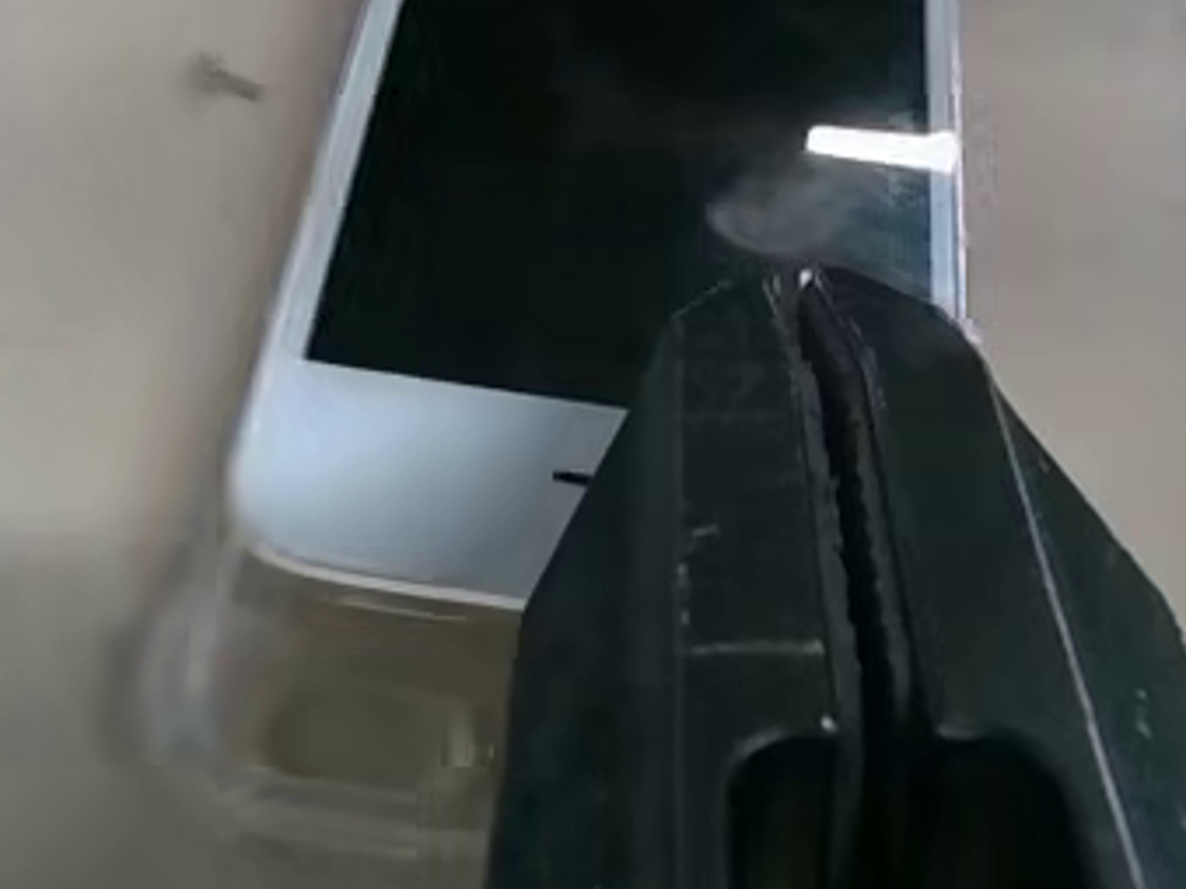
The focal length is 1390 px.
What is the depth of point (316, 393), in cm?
10.2
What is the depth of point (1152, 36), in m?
0.15
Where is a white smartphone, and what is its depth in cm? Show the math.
Location: (652, 68)
Endpoints: (352, 53), (957, 231)
Apparent span = sqrt((957 - 352)**2 + (231 - 53)**2) = 631 px
Real span ~ 5.4 cm
Distance = focal length * real span / apparent span = 1390 * 5.4 / 631 = 11.9 cm
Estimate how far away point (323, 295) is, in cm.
10.6
